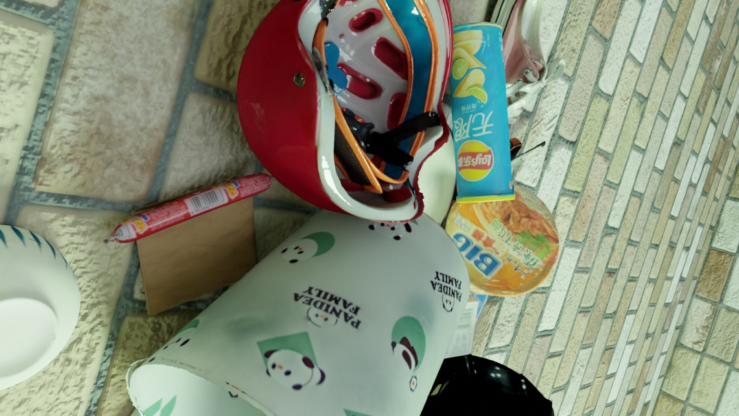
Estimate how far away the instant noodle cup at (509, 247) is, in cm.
80.6
